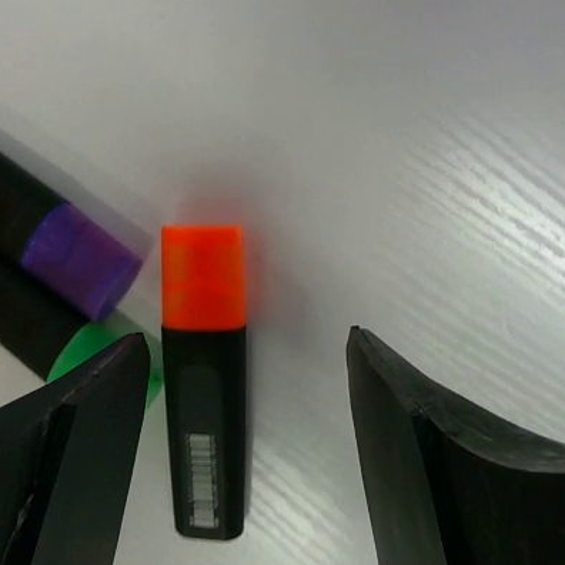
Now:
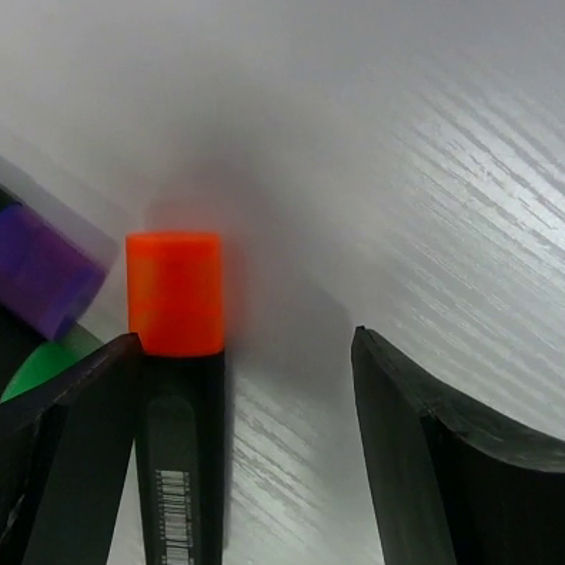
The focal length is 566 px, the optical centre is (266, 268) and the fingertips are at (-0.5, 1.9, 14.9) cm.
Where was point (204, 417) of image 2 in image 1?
[227, 386]
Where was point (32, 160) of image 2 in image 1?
[79, 167]
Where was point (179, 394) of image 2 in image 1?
[206, 364]
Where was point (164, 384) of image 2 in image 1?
[193, 355]
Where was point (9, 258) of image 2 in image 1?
[59, 250]
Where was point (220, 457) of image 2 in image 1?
[242, 424]
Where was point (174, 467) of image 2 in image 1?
[202, 431]
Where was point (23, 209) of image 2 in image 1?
[70, 207]
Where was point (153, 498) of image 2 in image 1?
[182, 461]
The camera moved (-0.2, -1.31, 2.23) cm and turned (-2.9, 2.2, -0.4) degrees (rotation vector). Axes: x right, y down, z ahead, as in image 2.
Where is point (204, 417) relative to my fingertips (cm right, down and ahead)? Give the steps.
Same point in image 1: (227, 386)
Lens distortion: small
With the camera's turn undone = (227, 386) rotated by (2.9, -2.2, 0.4) degrees = (205, 356)
Disparity in y = 356 - 417 = -61 px
Pixels from centre = 356 - 268 = 88 px
Depth = (focal length * move down - pixels from centre * move ahead) / disparity = (566 * (-1.31) - 88 * 2.23) / (-61) = (-741.46 - 196.24) / (-61) = -937.7 / (-61) = 15.4 cm
Right of the camera = (x - centre x) * depth / focal length = (204 - 266) * 15.4 / 566 = -1.7 cm
Down from the camera = (y - centre y) * depth / focal length = (417 - 268) * 15.4 / 566 = 4.1 cm
From the fingertips = (right, down, depth) - fingertips = (-1.7, 4.1, 15.4) - (-0.5, 1.9, 14.9) = (-1.2, 2.2, 0.5) cm
Between the fingers? maybe
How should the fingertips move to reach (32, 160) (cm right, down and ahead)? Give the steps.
Same point in image 1: (79, 167)
Lens distortion: small
With the camera's turn undone = (79, 167) rotated by (2.9, -2.2, 0.4) degrees = (53, 134)
Disparity in y = 134 - 160 = -26 px
Pixels from centre = 134 - 268 = -134 px
Depth = (focal length * move down - pixels from centre * move ahead) / disparity = (566 * (-1.31) - (-134) * 2.23) / (-26) = (-741.46 - (-298.82)) / (-26) = -442.64 / (-26) = 17.0 cm
Right of the camera = (x - centre x) * depth / focal length = (32 - 266) * 17.0 / 566 = -7.0 cm
Down from the camera = (y - centre y) * depth / focal length = (160 - 268) * 17.0 / 566 = -3.2 cm
From the fingertips = (right, down, depth) - fingertips = (-7.0, -3.2, 17.0) - (-0.5, 1.9, 14.9) = (-6.5, -5.1, 2.1) cm
Between the fingers? no
